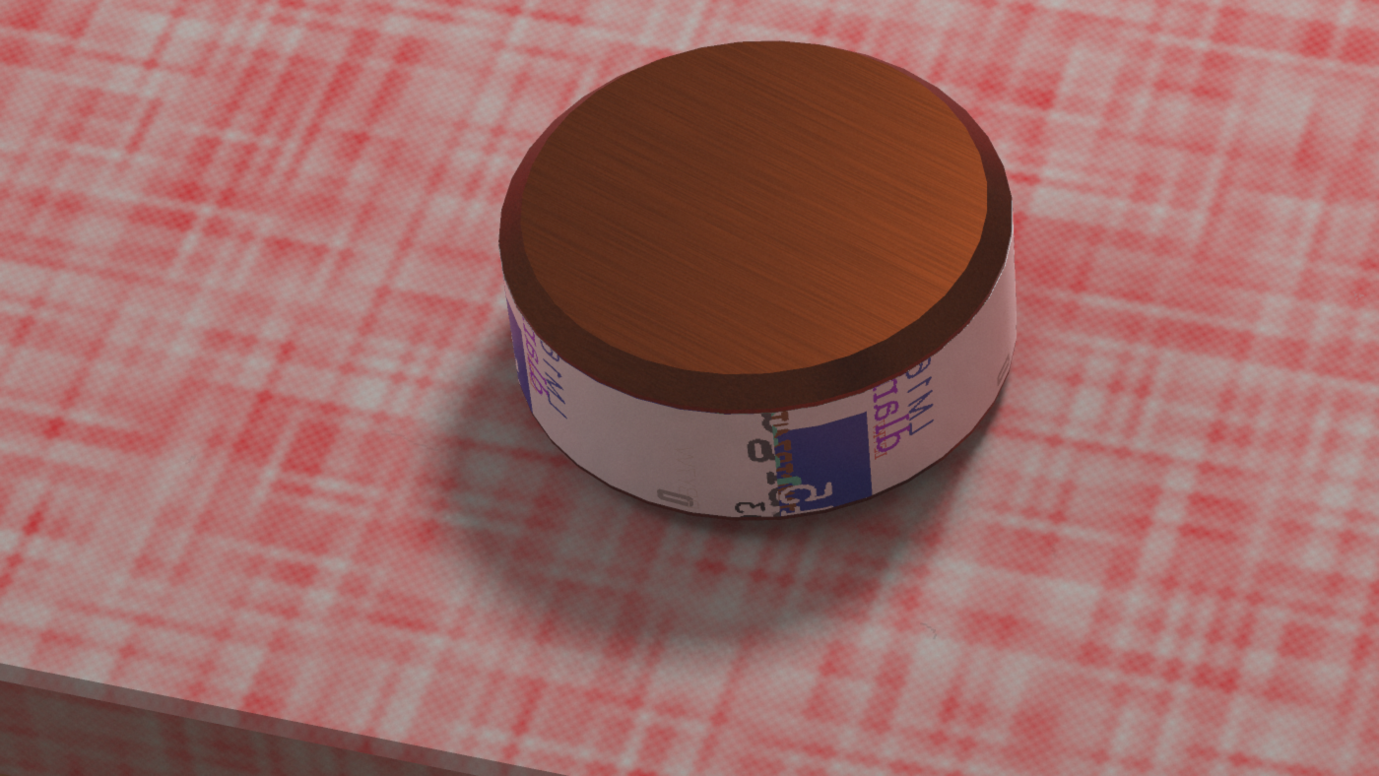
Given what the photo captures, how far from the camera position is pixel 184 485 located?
2.731ft

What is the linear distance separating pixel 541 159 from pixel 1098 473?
10.6 cm

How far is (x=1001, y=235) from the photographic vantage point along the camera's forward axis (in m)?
0.813

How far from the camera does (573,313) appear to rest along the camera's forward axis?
2.638 feet

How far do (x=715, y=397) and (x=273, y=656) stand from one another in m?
0.084

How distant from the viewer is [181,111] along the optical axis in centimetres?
89.3

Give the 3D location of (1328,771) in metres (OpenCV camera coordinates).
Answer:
(0.099, 0.060, 0.774)

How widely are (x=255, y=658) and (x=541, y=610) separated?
0.047m

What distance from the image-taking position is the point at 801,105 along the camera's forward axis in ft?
2.732

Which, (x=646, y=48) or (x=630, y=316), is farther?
(x=646, y=48)

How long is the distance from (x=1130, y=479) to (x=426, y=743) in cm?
12.5

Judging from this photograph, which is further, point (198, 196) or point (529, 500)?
point (198, 196)

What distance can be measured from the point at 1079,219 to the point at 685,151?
0.248ft

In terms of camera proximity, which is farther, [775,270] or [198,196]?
[198,196]

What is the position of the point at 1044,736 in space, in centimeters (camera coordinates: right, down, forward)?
(5.6, 5.5, 78.3)

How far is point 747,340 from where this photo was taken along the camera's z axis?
0.797 m

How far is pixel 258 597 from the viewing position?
2.672 feet

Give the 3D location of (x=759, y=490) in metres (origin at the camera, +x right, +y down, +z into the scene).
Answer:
(0.011, 0.017, 0.807)

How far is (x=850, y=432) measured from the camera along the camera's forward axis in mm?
800

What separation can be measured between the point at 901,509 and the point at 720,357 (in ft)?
0.146

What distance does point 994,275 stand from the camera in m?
0.808
